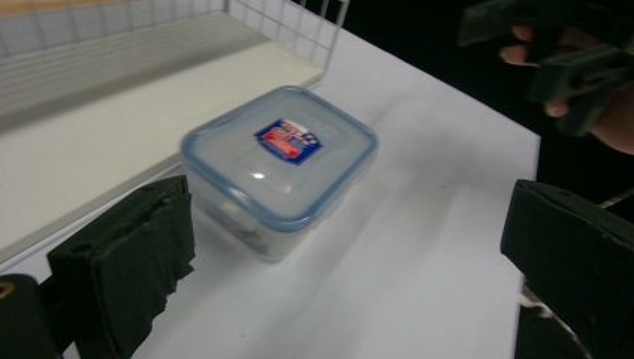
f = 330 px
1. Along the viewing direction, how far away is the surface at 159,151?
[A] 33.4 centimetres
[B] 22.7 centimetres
[B] 22.7 centimetres
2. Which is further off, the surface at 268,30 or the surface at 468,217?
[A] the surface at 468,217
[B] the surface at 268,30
[B] the surface at 268,30
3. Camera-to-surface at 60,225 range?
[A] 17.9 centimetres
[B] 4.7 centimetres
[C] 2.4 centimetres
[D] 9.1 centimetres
[A] 17.9 centimetres
